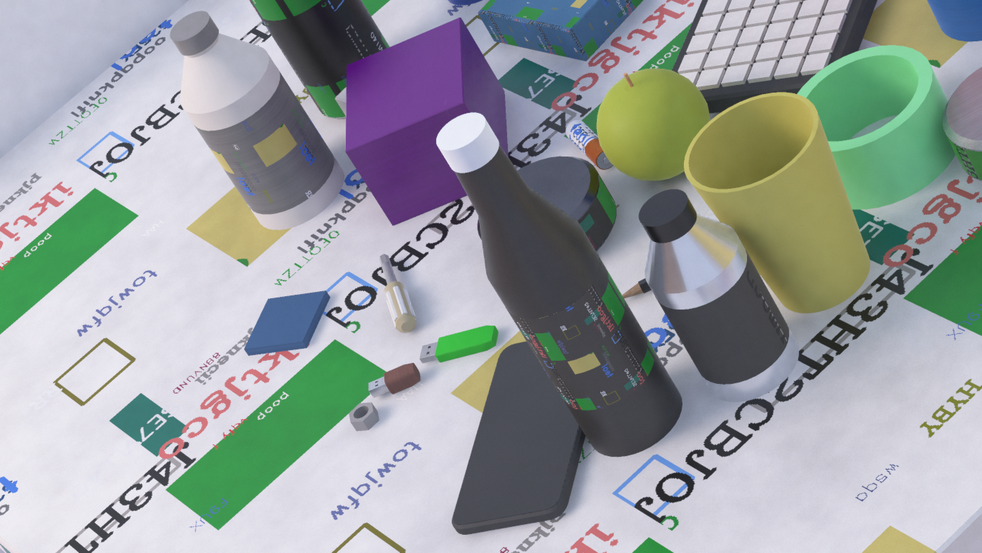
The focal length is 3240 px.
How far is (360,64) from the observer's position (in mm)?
2189

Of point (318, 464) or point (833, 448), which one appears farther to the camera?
point (318, 464)

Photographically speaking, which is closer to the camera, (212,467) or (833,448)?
(833,448)

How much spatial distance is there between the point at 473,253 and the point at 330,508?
0.716 ft

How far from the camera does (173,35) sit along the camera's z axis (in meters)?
2.149

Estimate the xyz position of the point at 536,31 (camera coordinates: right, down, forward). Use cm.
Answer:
(3.1, -16.7, 221.3)

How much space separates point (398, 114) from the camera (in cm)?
212.1

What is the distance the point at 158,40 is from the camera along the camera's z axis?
8.170 feet

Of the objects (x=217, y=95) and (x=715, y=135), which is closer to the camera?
(x=715, y=135)

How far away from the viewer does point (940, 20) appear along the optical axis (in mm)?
2024

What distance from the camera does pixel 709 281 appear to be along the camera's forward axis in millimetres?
1808

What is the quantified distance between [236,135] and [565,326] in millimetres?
426

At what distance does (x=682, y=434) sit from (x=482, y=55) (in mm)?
423

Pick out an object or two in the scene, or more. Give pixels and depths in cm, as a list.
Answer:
- tile (287,323): 211.9 cm
- cup (782,198): 182.6 cm

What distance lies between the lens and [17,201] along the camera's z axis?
2.407m

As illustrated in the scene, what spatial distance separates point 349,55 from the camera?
2246 millimetres

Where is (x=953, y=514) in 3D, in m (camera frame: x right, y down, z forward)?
(0.245, 0.126, 1.718)

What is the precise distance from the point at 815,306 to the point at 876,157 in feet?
0.324
